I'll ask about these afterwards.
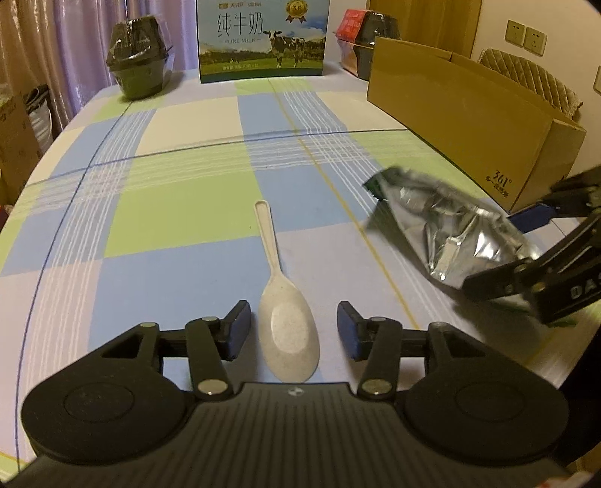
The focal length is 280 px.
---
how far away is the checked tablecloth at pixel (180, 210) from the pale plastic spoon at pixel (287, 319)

0.150 meters

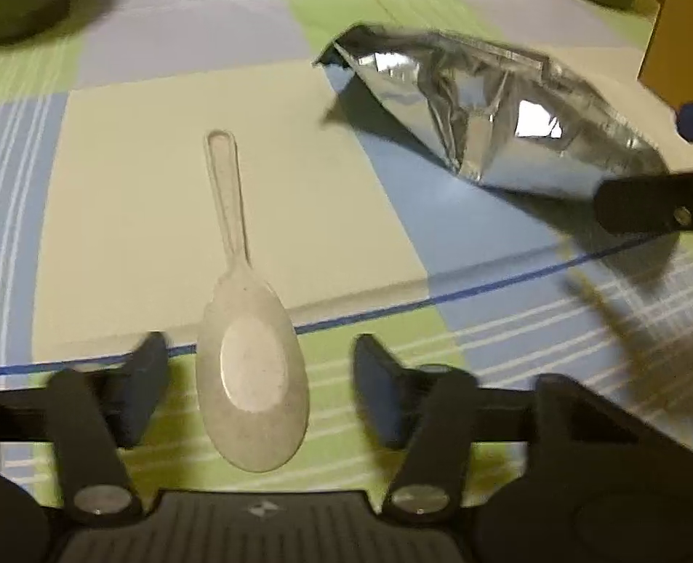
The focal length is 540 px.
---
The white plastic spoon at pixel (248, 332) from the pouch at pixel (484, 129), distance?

0.133 meters

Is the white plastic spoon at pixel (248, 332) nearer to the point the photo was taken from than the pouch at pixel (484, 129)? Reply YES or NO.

YES

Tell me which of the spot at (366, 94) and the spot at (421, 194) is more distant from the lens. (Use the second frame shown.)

The spot at (366, 94)

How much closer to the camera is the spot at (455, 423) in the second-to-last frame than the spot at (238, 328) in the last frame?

0.118 meters

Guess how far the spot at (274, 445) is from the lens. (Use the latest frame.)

0.155 meters

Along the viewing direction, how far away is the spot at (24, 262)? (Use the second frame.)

0.187 meters

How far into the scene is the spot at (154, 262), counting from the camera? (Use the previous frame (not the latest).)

0.199 meters

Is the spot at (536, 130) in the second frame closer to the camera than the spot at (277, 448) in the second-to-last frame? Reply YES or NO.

NO

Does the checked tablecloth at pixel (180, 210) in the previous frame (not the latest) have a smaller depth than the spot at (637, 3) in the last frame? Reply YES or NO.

YES

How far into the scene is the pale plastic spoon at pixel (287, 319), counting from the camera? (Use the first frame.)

0.156 meters

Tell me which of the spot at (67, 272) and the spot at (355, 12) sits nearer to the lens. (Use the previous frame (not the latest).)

The spot at (67, 272)

